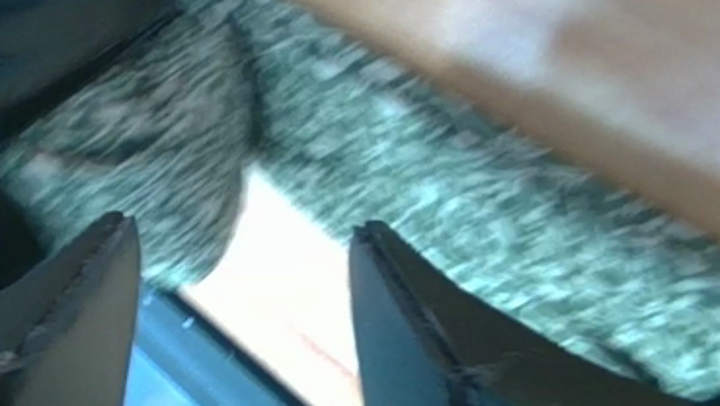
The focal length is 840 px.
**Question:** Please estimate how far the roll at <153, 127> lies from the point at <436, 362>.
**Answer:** 10.6 cm

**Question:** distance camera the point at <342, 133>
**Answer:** Roughly 17.9 cm.

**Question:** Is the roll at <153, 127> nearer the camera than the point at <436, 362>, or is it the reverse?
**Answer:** The point at <436, 362> is closer to the camera.

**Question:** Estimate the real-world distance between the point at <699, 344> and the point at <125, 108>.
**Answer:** Around 11.4 cm.

